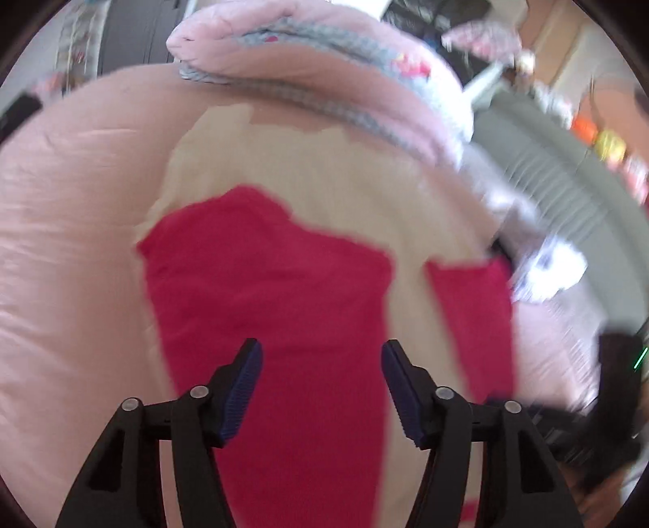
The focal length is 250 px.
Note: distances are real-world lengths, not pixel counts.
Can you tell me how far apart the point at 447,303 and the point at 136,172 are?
0.40m

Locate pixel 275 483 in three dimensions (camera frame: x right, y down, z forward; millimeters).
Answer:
(-27, 120, 110)

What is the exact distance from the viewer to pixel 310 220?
0.27 metres

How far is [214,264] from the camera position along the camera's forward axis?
0.561 feet

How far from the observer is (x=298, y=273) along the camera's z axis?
198 millimetres

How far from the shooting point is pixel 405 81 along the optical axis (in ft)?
1.63

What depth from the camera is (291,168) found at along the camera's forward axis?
32.5cm

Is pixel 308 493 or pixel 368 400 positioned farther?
pixel 368 400

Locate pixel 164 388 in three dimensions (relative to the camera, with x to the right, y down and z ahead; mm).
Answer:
(-95, 67, 122)

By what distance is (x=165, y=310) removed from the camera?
144 millimetres

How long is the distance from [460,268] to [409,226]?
9.5 cm

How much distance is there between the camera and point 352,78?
0.47 meters

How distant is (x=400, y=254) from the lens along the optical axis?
0.28 meters

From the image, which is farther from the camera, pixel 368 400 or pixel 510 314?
pixel 510 314

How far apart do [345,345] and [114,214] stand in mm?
248

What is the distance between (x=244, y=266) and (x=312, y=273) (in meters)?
0.06

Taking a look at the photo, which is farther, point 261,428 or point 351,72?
point 351,72

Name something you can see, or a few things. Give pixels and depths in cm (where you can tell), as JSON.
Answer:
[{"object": "red strip", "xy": [474, 325], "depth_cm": 26.1}, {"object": "grey sofa", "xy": [568, 171]}]
